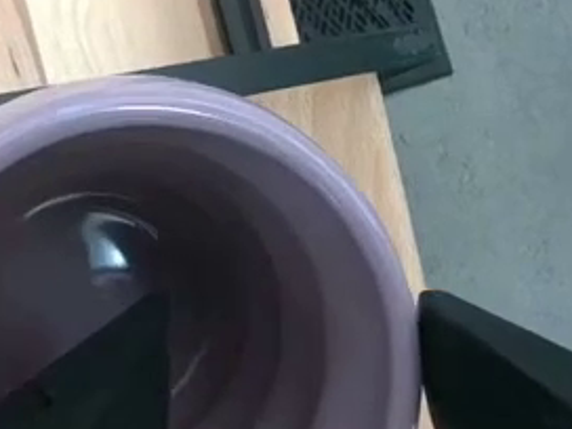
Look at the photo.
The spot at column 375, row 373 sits 10.8 cm from the camera.
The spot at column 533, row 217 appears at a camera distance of 155.5 cm.
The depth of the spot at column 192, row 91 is 9.5 cm.
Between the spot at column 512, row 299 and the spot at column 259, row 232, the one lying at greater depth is the spot at column 512, row 299.
